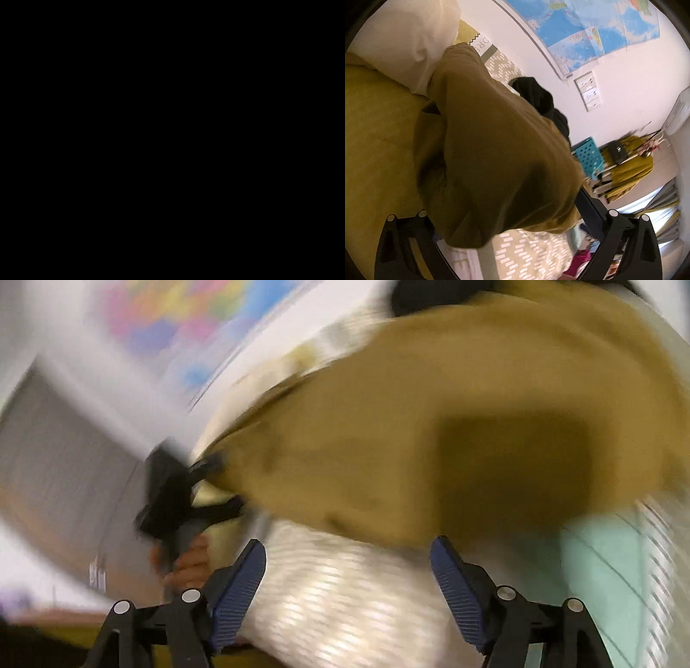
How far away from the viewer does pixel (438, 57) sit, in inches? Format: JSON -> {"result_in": 4.3}
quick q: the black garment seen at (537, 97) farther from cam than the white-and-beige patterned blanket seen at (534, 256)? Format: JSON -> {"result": true}
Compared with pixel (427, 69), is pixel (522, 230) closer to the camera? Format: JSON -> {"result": false}
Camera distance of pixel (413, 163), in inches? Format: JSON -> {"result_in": 3.8}
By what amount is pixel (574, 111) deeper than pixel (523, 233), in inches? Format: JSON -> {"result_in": 17.8}
